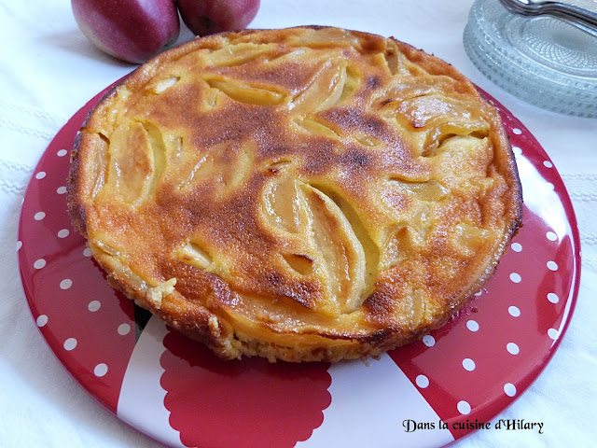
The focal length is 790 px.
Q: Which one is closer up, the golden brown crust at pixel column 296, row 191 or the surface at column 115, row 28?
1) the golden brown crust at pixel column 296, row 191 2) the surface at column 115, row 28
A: 1
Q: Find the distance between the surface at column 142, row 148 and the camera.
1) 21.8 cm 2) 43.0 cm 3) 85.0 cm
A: 2
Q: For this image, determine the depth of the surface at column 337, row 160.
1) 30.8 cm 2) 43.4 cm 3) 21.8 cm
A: 2
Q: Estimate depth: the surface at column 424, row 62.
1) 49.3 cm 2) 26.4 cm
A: 1
